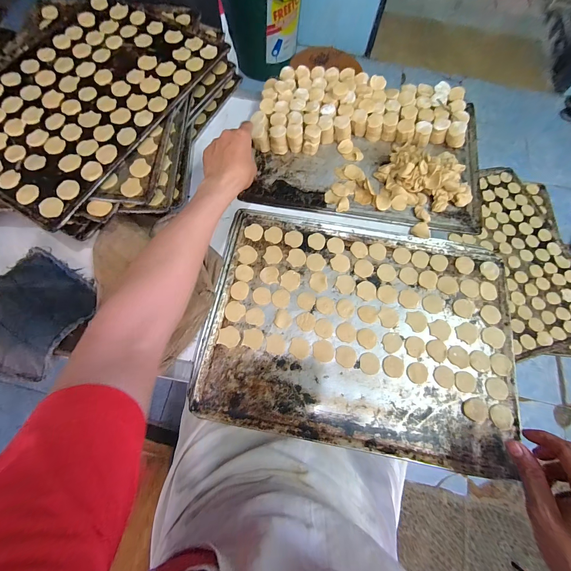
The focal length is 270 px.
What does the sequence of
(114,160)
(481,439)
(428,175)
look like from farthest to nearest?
(428,175), (114,160), (481,439)

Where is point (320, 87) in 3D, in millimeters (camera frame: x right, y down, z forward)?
(70, -400, 538)

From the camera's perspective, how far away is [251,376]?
391 mm

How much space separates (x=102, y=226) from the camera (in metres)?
0.445

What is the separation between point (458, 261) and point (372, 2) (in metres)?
1.952

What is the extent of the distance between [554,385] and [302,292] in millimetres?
1463

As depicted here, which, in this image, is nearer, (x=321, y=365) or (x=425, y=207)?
(x=321, y=365)

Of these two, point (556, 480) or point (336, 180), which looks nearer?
point (556, 480)

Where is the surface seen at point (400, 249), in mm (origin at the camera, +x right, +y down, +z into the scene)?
(200, -63, 464)

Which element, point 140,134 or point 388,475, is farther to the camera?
point 388,475

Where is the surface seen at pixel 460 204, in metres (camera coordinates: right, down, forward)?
(0.327, -0.151, 0.498)

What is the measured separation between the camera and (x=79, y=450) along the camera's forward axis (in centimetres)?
18.5

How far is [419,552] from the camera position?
96.3 centimetres

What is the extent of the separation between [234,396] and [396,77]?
2.203m

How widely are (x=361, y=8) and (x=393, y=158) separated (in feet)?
5.838

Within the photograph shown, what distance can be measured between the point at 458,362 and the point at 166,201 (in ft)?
1.678

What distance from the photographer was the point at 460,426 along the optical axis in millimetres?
375

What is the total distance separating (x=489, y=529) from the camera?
984mm

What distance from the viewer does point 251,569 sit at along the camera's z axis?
0.218 metres

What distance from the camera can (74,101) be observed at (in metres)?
0.459

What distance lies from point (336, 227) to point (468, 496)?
1.205m

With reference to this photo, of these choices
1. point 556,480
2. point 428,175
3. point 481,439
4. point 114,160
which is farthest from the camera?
point 428,175

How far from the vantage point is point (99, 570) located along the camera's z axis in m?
0.162
